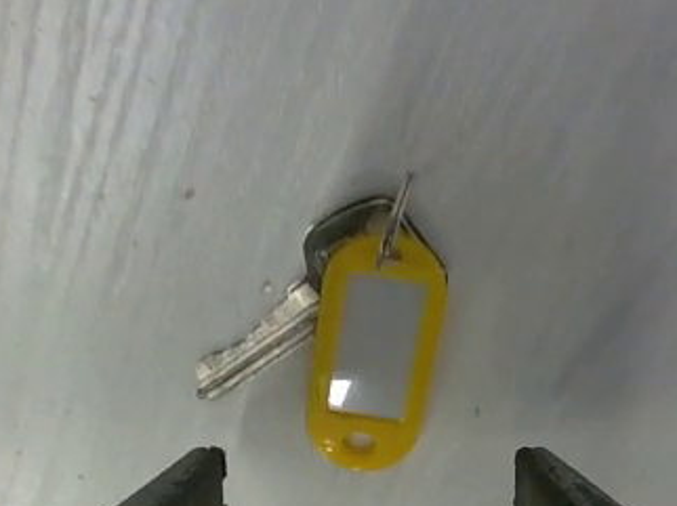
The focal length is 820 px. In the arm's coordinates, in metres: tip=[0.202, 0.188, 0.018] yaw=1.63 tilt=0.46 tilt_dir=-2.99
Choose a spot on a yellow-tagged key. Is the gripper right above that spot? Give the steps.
Yellow-tagged key: pixel (383, 294)
Where the gripper would land: (372, 443)
Gap right in the image ≈ 0.003 m
Gap up in the image ≈ 0.029 m
Image right, in the arm's axes = (cos(yaw), sin(yaw)) = (cos(1.63), sin(1.63)) = (-0.059, 0.998)
Image up, in the arm's axes = (-sin(yaw), cos(yaw)) = (-0.998, -0.059)
Move = gap right × image right + gap up × image up = 0.003 × (-0.059, 0.998) + 0.029 × (-0.998, -0.059) = (-0.029, 0.001) m
Target = tip + move = (0.202, 0.188) + (-0.029, 0.001) = (0.173, 0.189) m
Distance to move = √((-0.029)² + 0.001²) = 0.029 m
Lined up (within 0.02 m)? 0.029 ≥ 0.02, so no
